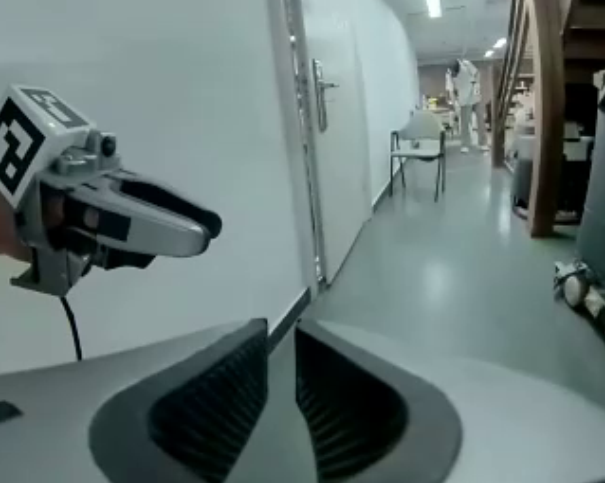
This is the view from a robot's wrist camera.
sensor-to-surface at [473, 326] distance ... 1.3 m
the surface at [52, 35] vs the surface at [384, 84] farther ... The surface at [384, 84]
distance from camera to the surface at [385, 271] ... 1.8 m
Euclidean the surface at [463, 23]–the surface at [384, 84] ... 2.4 m
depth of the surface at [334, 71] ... 1.5 m
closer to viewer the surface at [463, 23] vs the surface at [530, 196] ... The surface at [530, 196]
